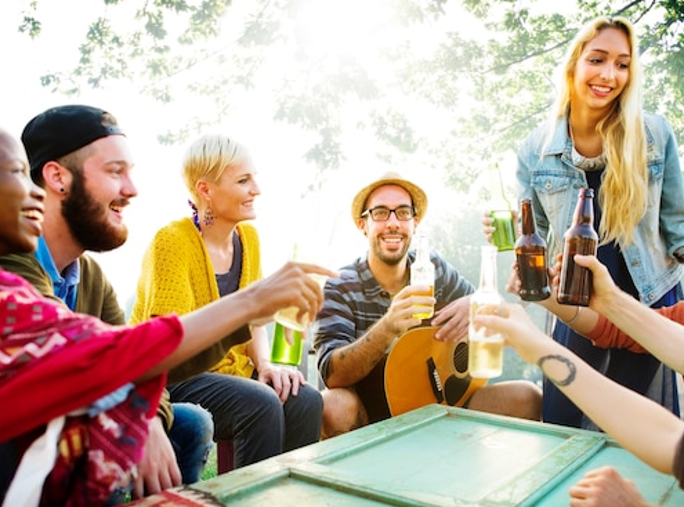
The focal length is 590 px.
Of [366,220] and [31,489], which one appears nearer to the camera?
[31,489]

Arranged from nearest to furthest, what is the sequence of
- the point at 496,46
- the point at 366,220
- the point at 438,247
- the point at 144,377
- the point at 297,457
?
the point at 144,377 → the point at 297,457 → the point at 366,220 → the point at 496,46 → the point at 438,247

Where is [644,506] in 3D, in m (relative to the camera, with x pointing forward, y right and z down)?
(1.51, 0.78, 0.65)

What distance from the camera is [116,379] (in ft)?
4.26

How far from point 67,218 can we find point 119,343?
50.7 inches

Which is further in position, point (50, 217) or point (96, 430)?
point (50, 217)

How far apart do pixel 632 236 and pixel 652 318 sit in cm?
111

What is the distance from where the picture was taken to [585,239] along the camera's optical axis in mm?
2640

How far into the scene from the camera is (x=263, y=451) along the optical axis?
9.44 feet

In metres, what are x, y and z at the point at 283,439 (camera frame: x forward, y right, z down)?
(3.11, -0.31, 0.99)

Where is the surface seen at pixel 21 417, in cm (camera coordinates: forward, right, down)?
(121, -66, 34)

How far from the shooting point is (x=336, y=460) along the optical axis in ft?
6.86

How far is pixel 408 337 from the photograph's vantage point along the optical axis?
3.38m

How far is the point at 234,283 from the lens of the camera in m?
3.46

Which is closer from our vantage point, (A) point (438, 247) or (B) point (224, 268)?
(B) point (224, 268)

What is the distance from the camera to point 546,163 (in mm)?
3491

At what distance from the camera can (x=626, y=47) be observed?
10.5ft

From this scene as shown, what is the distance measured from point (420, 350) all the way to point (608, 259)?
3.80 feet

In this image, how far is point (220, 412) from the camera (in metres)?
2.91

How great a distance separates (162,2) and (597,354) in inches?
307

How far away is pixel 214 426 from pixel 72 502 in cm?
168

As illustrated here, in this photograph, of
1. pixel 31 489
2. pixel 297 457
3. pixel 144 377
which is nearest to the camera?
pixel 31 489

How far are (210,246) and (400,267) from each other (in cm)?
126
